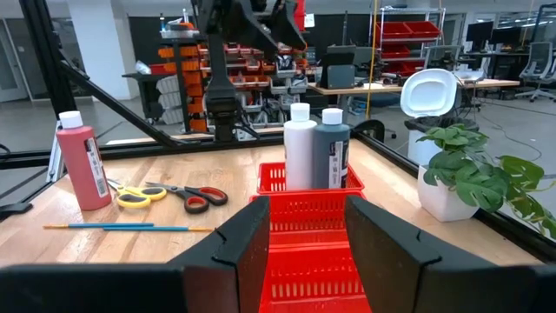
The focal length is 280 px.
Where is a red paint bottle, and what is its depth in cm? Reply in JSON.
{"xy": [76, 136], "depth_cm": 43.1}
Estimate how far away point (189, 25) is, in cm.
243.0
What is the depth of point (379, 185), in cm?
52.2
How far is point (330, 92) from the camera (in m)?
2.16
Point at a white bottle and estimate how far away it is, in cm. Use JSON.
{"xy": [298, 127], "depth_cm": 38.5}
